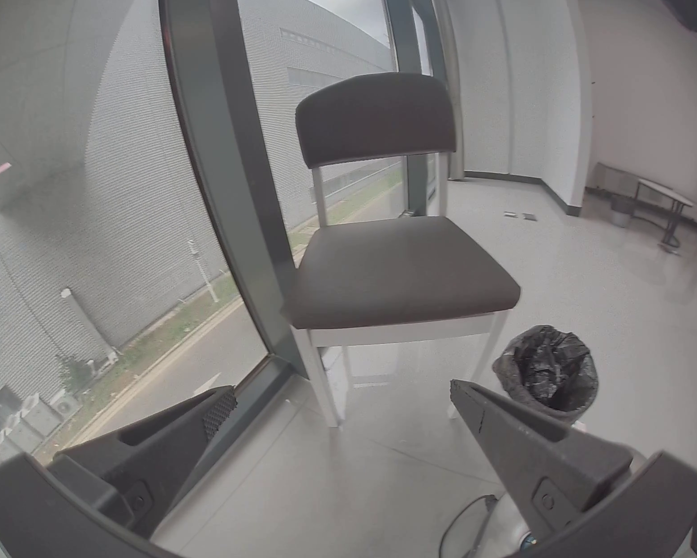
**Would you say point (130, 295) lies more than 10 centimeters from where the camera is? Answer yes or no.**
yes

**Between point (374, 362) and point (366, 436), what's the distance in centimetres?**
They're about 25.1 centimeters apart.

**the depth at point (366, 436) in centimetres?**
Approximately 55.6 centimeters.

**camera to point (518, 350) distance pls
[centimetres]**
Estimated at 42.5 centimeters.

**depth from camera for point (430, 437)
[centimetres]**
The depth is 52.9 centimeters.

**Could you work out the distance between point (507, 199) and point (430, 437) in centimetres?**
I get 233.9 centimeters.

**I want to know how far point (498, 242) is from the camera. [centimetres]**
132.3 centimeters, roughly.

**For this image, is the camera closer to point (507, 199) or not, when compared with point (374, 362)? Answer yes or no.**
no

